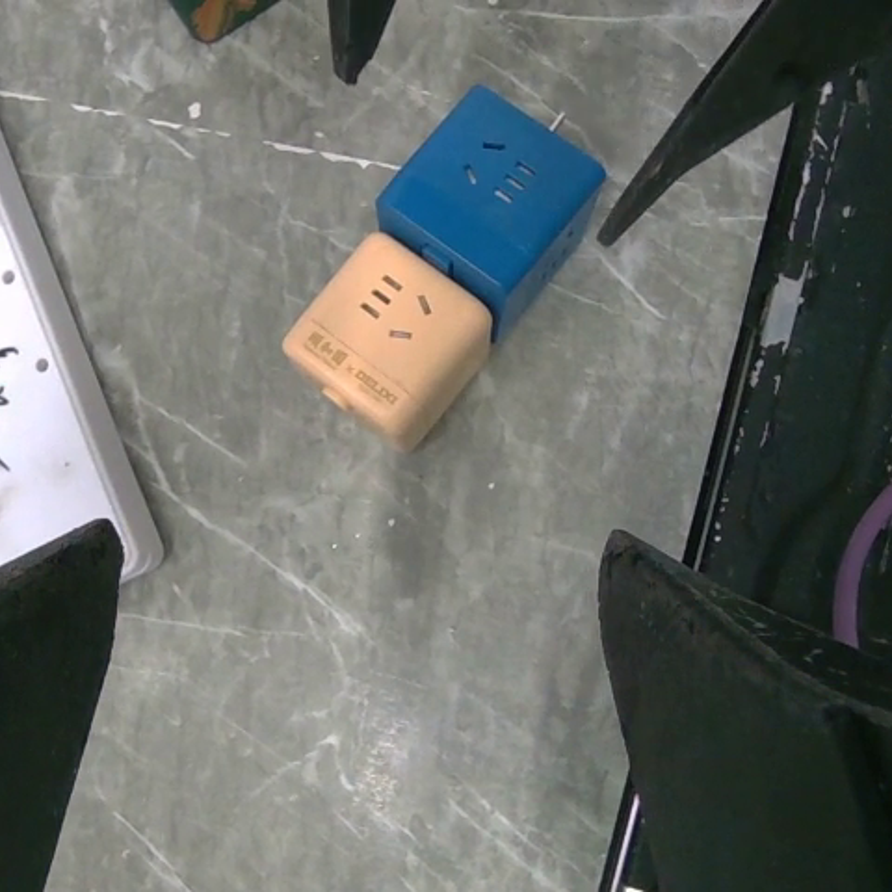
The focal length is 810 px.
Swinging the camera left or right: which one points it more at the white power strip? left
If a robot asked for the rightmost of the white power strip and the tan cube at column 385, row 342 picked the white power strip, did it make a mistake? yes
